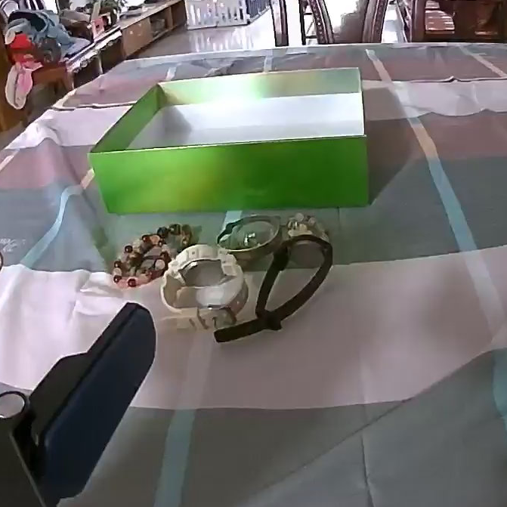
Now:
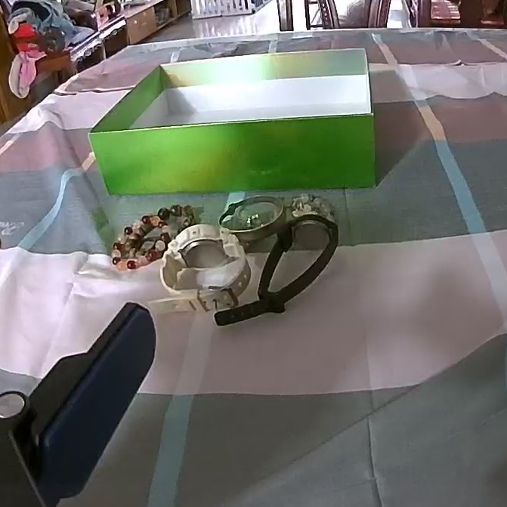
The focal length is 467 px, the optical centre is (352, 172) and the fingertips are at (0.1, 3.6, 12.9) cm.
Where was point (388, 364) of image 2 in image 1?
[381, 379]
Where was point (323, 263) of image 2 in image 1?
[318, 281]
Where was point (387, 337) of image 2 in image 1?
[381, 352]
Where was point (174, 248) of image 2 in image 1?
[174, 268]
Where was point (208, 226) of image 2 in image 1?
[207, 246]
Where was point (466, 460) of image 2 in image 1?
[456, 469]
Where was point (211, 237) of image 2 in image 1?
[209, 257]
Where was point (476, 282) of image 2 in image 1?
[466, 299]
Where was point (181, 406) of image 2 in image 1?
[184, 420]
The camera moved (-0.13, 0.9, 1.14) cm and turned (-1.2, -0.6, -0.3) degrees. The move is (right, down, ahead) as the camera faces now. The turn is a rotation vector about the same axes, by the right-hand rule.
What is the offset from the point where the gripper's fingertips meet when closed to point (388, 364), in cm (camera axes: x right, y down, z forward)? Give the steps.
Same point in image 1: (381, 379)
Lens distortion: too large to triangulate
Depth by eye ≈ 26.5 cm
Right of the camera ≈ 2.2 cm
Down from the camera ≈ 11.7 cm
From the fingertips = (right, down, depth) - fingertips = (2.2, 11.7, 26.5) - (0.1, 3.6, 12.9) = (2.1, 8.1, 13.6) cm
If I closed now, would that point be between the fingertips? no
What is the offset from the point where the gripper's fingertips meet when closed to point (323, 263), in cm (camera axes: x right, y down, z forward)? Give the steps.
Same point in image 1: (318, 281)
Lens distortion: small
Without the rotation = (318, 281) rotated by (1.2, 0.6, 0.3) degrees = (323, 270)
Parallax in y = 270 - 263 = 7 px, too small to triangulate
Depth by eye ≈ 32.9 cm
Right of the camera = (x - centre x) × depth / focal length = (323 - 352) × 32.9 / 467 = -2.0 cm
Down from the camera = (y - centre y) × depth / focal length = (263 - 172) × 32.9 / 467 = 6.4 cm
From the fingertips = (right, down, depth) - fingertips = (-2.0, 6.4, 32.9) - (0.1, 3.6, 12.9) = (-2.1, 2.8, 20.0) cm
If I closed now, would that point be between the fingertips? no
